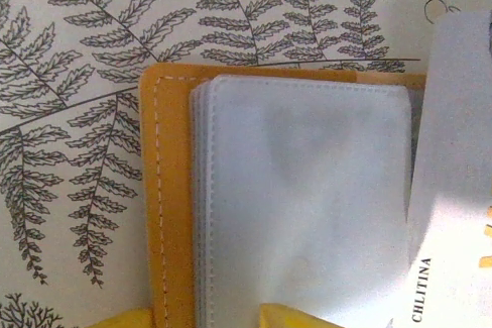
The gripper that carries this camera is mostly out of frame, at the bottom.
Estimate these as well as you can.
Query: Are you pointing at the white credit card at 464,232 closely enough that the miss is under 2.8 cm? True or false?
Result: false
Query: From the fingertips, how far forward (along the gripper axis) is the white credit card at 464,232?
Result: 1.3 cm
